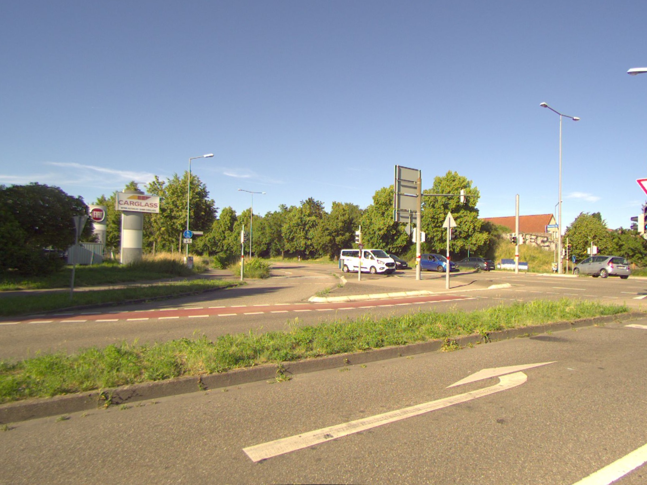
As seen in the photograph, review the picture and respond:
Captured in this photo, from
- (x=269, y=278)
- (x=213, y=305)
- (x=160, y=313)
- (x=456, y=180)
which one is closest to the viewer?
(x=160, y=313)

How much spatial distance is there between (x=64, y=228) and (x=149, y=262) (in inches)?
270

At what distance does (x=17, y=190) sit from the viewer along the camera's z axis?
66.7ft

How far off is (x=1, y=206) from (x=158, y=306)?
12.3 metres

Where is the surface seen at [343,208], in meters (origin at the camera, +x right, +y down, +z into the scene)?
(3.59, -5.91, 72.33)

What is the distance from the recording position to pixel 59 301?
1217 cm

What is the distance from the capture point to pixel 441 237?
53490 mm

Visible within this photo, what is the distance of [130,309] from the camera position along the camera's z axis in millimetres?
11365

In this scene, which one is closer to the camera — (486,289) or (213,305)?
(213,305)

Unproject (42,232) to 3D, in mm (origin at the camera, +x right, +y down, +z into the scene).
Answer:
(-13861, -464, 19546)

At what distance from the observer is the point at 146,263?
26333 mm

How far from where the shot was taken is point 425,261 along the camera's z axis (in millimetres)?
35777

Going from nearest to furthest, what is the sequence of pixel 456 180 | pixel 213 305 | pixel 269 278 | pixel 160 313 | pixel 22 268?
pixel 160 313
pixel 213 305
pixel 22 268
pixel 269 278
pixel 456 180

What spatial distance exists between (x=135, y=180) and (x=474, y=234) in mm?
44753

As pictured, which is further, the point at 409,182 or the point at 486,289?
the point at 409,182

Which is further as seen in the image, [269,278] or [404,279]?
[269,278]

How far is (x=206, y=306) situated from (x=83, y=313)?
3.22 meters

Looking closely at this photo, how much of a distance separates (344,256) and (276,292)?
58.4 ft

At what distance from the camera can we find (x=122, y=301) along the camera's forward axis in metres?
13.6

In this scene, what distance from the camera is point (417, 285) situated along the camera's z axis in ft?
65.4

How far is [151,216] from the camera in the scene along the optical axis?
129 ft

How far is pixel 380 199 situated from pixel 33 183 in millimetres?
47987

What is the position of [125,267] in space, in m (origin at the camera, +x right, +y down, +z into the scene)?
(-12.61, 1.54, 25.28)
